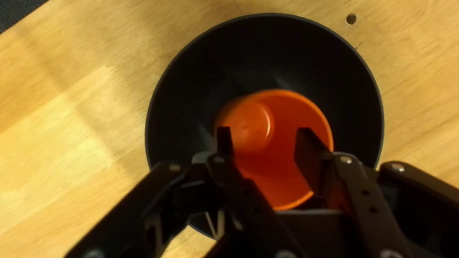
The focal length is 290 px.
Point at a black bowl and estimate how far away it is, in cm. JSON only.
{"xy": [265, 51], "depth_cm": 25.3}
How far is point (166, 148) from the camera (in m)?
0.24
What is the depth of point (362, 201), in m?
0.09
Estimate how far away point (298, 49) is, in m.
0.25
